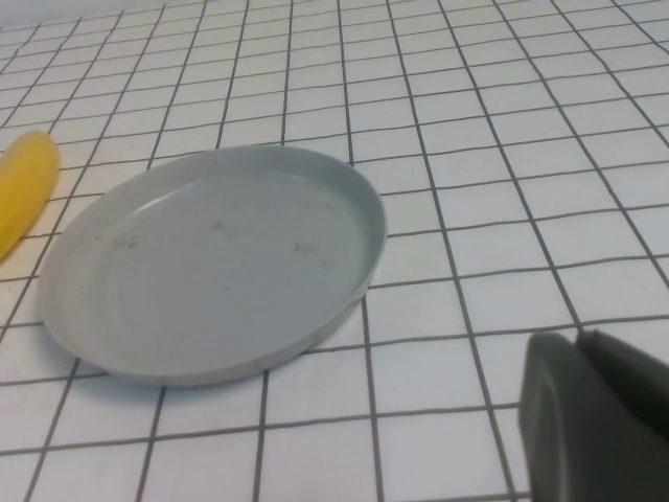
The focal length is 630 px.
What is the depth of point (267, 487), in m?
0.254
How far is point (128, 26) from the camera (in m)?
0.671
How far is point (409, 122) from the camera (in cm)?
44.7
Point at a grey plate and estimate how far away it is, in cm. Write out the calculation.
Location: (210, 263)
Edge pixels: (37, 304), (386, 231)
Apparent size = √((386 - 37)² + (304 - 231)²) = 357 px
Physical size ≈ 18.8 cm
Depth = focal length · physical size / apparent size = 630 · 18.8 / 357 = 33.2 cm
